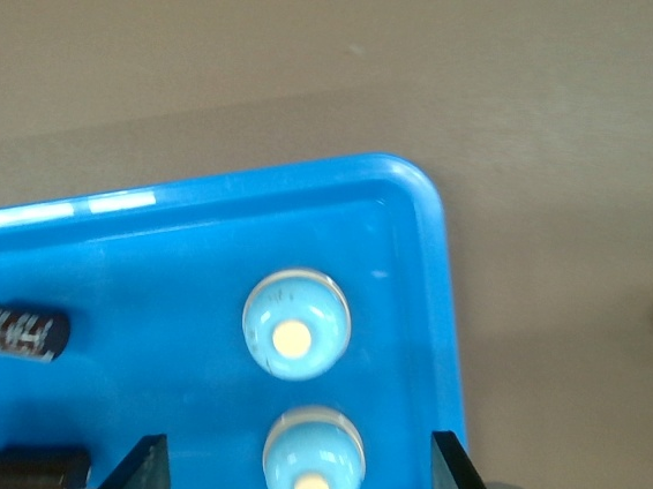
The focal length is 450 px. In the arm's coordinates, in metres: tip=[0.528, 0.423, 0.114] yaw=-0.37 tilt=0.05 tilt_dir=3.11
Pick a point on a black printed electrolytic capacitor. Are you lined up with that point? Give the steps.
Black printed electrolytic capacitor: at (15, 332)
Where the gripper would land: (315, 367)
Gap right in the image ≈ -0.172 m
Gap up in the image ≈ 0.019 m
Image right, in the arm's axes = (cos(yaw), sin(yaw)) = (cos(-0.37), sin(-0.37)) = (0.932, -0.362)
Image up, in the arm's axes = (-sin(yaw), cos(yaw)) = (0.362, 0.932)
Move = gap right × image right + gap up × image up = -0.172 × (0.932, -0.362) + 0.019 × (0.362, 0.932) = (-0.153, 0.080) m
Target = tip + move = (0.528, 0.423) + (-0.153, 0.080) = (0.375, 0.503) m
Distance to move = √((-0.153)² + 0.080²) = 0.173 m
Lined up (within 0.02 m)? 0.173 ≥ 0.02, so no
